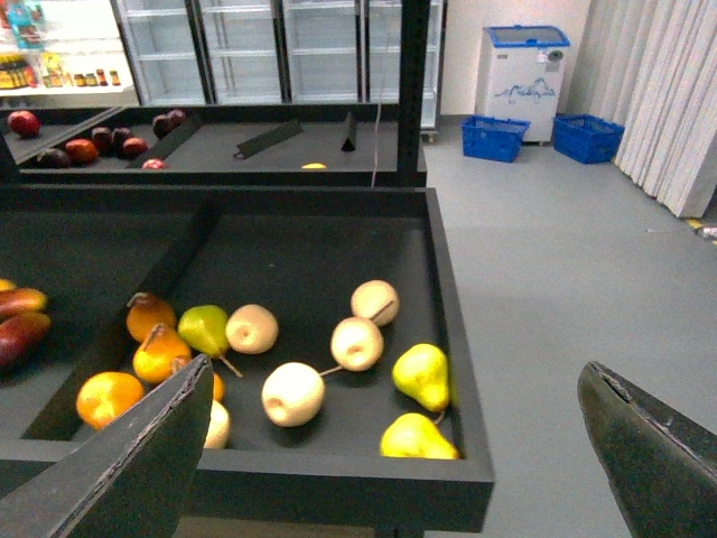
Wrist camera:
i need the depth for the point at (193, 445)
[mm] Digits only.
90
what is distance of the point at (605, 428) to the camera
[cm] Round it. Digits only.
9
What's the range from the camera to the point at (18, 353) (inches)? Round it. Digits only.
25
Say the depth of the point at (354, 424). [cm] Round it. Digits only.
60
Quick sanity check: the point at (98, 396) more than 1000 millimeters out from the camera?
nope
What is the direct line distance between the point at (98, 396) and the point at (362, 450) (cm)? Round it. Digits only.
36
